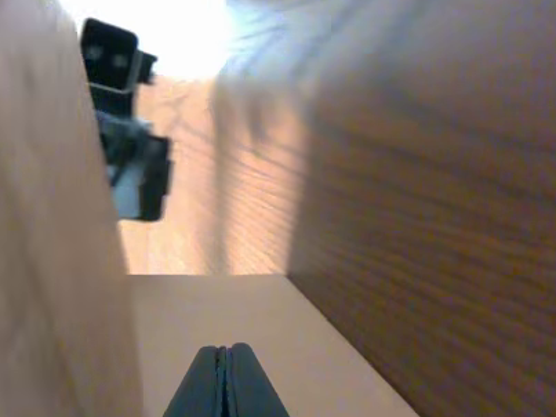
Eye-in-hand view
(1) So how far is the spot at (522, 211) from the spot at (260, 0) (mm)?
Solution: 282 millimeters
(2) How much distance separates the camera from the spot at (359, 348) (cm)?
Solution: 21.4 centimeters
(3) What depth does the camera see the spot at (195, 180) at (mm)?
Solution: 573 millimeters
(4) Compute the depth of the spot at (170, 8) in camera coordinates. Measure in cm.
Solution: 48.7 centimeters
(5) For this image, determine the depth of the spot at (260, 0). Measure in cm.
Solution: 35.0 centimeters
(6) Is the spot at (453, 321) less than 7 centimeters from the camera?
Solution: no
